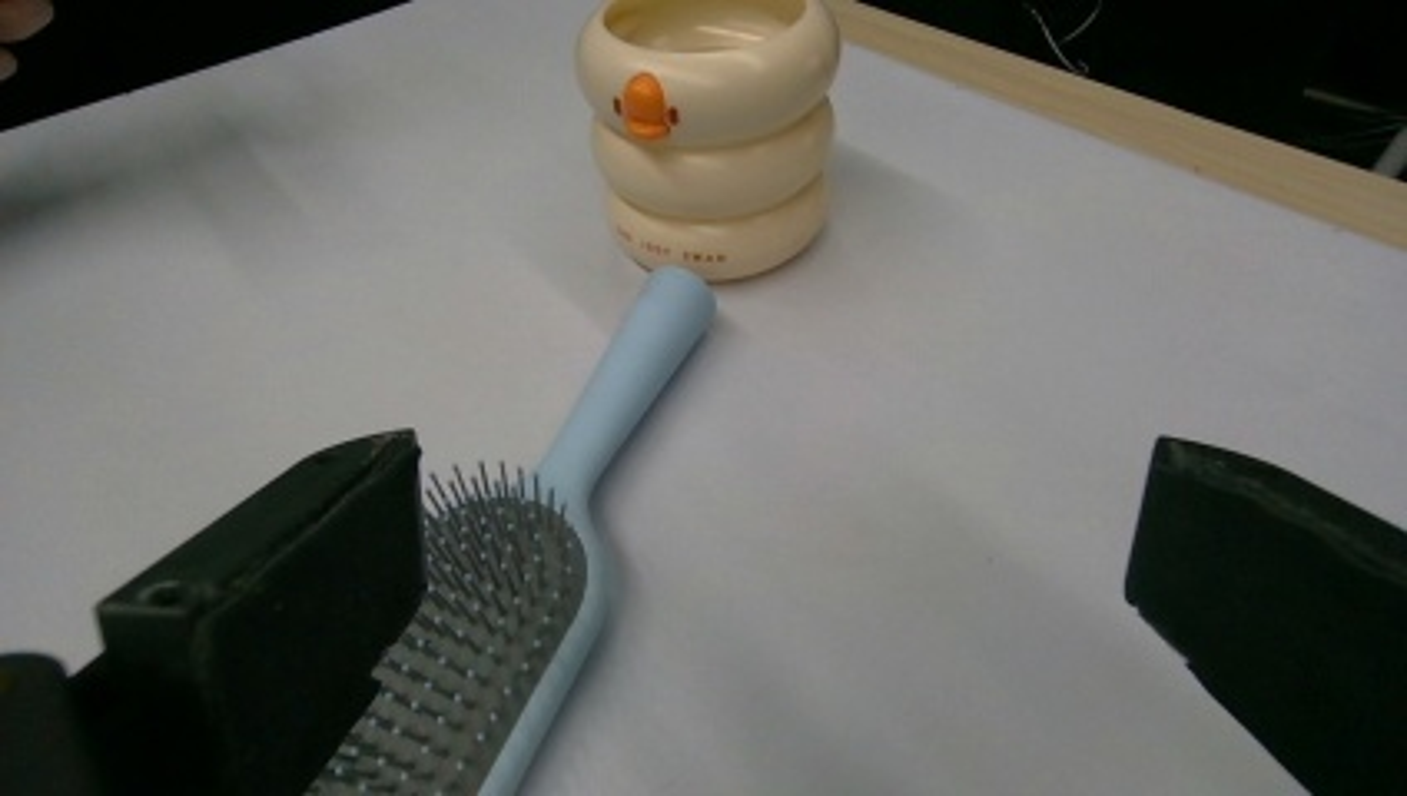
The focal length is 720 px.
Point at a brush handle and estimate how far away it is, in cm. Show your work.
Location: (671, 313)
Endpoints: (595, 368), (652, 402)
Span in pixels = √((652 − 595)² + (402 − 368)²) = 66 px
Physical span ≈ 2.4 cm
Depth = focal length × physical span ÷ span in pixels = 720 × 2.4 ÷ 66 = 26.2 cm
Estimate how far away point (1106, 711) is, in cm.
18.9
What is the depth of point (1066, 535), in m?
0.22
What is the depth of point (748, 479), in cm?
24.9
